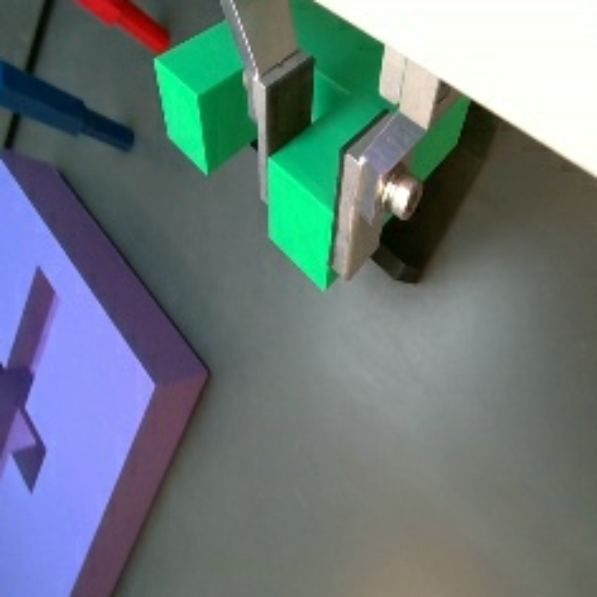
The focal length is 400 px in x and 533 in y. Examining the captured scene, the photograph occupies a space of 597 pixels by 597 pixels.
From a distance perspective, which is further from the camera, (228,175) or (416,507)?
(228,175)

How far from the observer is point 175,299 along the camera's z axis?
0.976 ft

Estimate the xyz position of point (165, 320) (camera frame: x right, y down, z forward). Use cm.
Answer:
(-9.9, 1.2, 29.2)

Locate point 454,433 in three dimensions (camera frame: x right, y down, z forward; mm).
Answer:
(83, 54, 211)

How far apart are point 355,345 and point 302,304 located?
39 mm

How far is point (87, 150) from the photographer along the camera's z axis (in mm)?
345

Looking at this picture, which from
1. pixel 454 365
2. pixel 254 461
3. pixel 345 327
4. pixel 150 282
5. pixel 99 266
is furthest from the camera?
pixel 150 282

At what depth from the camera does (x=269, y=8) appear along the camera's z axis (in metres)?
0.125

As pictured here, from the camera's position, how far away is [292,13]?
0.642 ft

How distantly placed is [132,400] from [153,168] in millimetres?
143

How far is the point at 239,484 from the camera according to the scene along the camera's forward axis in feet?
0.889

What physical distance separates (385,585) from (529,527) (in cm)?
8.1

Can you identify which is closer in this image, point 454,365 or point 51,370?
point 454,365

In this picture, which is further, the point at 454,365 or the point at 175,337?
the point at 175,337

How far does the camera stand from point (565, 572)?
0.189 m

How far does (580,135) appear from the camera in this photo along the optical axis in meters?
0.065

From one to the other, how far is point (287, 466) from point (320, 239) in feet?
0.498

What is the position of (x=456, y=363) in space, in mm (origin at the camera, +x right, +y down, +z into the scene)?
(84, 26, 211)

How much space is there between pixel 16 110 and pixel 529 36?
288 mm

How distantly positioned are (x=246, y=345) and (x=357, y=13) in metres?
0.205

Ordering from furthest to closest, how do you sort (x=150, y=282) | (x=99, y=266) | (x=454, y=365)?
(x=150, y=282) > (x=99, y=266) > (x=454, y=365)

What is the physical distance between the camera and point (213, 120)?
17.1 centimetres

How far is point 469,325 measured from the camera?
209mm
